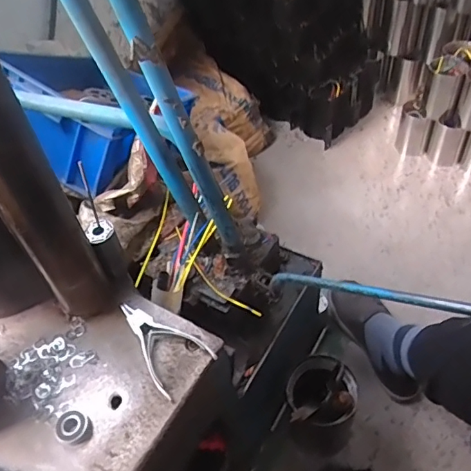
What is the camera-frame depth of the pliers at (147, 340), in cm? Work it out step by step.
Opposite edges: (120, 305), (216, 359)
Real span across the view ~ 12.6 cm
Span in pixels = sqrt((216 - 120)**2 + (359 - 305)**2) = 110 px
Focal length ~ 480 px
Distance from the camera = focal length * real span / span in pixels = 480 * 12.6 / 110 = 55.0 cm
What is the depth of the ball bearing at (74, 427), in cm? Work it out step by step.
Opposite edges: (55, 427), (93, 427)
Real span across the view ~ 3.9 cm
Span in pixels = 93 - 55 = 38 px
Distance from the camera = focal length * real span / span in pixels = 480 * 3.9 / 38 = 49.3 cm
